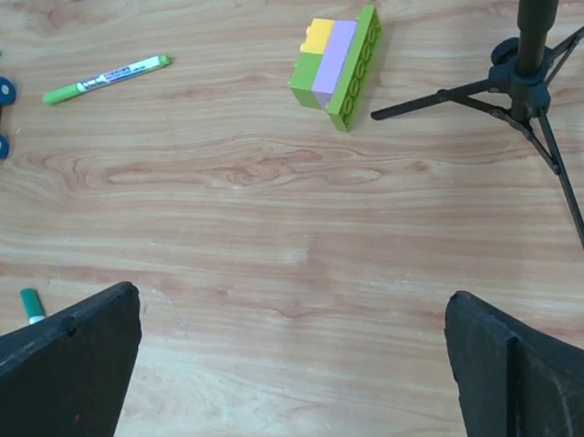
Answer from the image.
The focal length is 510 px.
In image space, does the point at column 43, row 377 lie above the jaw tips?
No.
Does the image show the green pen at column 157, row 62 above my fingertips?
Yes.
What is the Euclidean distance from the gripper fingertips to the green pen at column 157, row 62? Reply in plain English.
The green pen at column 157, row 62 is located 40.6 cm from the end effector's fingertips.
